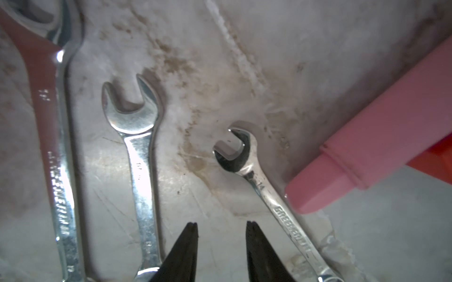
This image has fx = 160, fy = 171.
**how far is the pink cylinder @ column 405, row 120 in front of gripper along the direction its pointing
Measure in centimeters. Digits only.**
1.1

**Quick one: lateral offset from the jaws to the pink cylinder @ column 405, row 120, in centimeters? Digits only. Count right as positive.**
+8.8

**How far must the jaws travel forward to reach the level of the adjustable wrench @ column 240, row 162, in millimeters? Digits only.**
30

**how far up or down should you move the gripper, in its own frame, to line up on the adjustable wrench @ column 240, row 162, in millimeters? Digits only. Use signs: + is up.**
+25

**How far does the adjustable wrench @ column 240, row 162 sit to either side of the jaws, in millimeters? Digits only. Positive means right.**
+12

